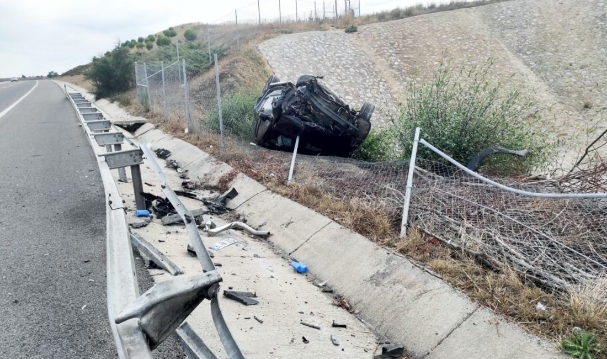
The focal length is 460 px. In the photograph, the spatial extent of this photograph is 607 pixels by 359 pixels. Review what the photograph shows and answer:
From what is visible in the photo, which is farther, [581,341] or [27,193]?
[27,193]

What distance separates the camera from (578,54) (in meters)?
25.9

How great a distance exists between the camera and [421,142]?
5.62 meters

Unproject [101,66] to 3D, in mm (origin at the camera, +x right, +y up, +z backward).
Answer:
(-10895, 6109, -24594)

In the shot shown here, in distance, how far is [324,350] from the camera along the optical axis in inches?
149

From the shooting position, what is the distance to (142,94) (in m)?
18.8

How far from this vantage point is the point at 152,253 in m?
4.48

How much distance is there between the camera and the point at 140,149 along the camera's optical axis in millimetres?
5426

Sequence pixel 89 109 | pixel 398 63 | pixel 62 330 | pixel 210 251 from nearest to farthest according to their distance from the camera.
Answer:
pixel 62 330 < pixel 210 251 < pixel 89 109 < pixel 398 63

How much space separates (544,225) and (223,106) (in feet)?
30.1

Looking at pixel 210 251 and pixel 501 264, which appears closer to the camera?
pixel 501 264

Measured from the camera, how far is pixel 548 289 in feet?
12.8

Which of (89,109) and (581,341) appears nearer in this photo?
(581,341)

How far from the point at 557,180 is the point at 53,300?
578 centimetres

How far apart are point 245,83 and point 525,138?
14470 millimetres

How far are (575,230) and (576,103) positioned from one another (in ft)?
71.6

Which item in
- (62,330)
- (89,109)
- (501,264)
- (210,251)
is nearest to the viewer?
(62,330)

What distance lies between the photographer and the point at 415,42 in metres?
29.1

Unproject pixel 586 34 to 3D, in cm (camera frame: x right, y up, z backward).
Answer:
(1664, 852, -2686)

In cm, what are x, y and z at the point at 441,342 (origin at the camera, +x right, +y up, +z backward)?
(113, -134, -374)

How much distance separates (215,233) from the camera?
6285 millimetres

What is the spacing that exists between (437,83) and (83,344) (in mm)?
6606

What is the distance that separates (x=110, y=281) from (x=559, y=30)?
3211cm
